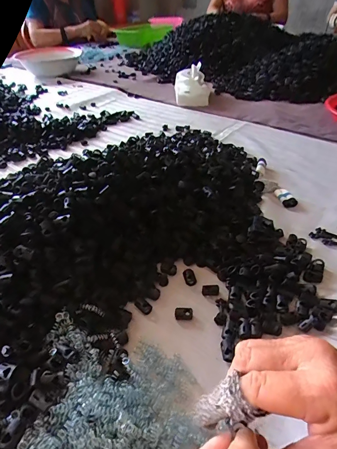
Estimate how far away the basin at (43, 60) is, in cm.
117.1
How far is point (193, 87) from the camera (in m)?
0.822
